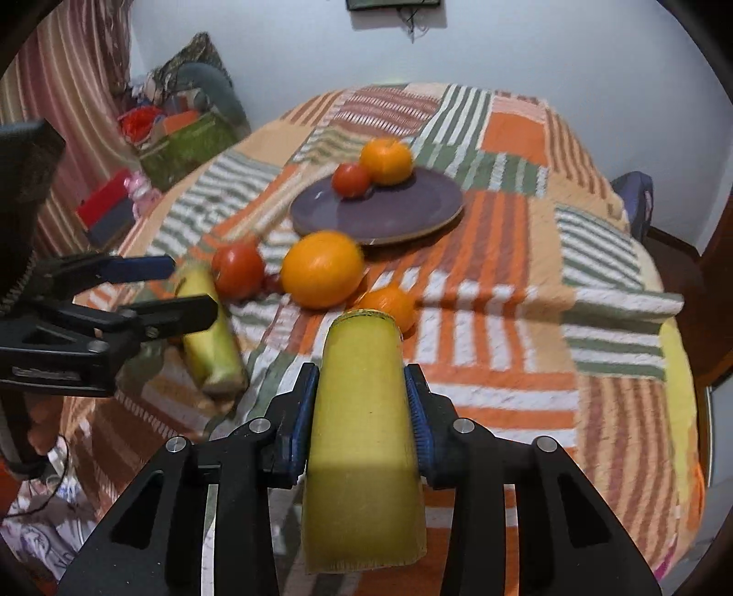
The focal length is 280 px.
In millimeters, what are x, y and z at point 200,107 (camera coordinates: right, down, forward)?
(-854, -1058, 1080)

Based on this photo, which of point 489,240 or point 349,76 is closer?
point 489,240

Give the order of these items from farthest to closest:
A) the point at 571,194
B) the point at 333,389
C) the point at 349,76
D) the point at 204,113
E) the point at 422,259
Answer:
the point at 204,113 > the point at 349,76 > the point at 571,194 > the point at 422,259 > the point at 333,389

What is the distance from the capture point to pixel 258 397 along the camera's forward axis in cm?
16.6

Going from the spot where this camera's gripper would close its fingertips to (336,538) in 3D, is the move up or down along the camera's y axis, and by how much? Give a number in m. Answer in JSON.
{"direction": "down", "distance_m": 0.023}

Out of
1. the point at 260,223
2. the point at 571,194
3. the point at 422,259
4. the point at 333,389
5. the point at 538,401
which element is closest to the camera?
the point at 333,389

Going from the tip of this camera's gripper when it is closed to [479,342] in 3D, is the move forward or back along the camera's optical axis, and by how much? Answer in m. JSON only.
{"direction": "forward", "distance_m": 0.042}

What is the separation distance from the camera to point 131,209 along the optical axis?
75.9cm

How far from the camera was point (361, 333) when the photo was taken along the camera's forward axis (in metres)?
0.114

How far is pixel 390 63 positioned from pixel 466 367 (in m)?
1.333

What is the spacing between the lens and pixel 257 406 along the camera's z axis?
16.2 centimetres

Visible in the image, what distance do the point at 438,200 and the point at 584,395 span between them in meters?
0.235

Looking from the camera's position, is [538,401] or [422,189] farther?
[422,189]

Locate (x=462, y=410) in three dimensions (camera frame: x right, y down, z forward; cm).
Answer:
(5.8, 5.9, 14.3)

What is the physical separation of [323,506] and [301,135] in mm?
535

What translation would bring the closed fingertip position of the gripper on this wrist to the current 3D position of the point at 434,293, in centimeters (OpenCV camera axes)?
(5.1, -4.3, 6.0)

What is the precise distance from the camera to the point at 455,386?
0.152 meters

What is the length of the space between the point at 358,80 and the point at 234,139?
2.746 feet

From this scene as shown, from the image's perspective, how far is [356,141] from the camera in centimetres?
42.3

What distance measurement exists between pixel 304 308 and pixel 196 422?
0.384 feet

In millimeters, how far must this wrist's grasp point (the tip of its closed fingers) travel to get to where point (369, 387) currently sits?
38

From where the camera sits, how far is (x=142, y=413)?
0.155 m

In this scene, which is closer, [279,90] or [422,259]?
[422,259]

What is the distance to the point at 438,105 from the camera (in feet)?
1.472

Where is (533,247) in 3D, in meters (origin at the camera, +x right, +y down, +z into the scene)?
(0.161, -0.051, 0.221)

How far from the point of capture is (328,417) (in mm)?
86

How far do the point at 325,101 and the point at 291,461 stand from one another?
61.6 cm
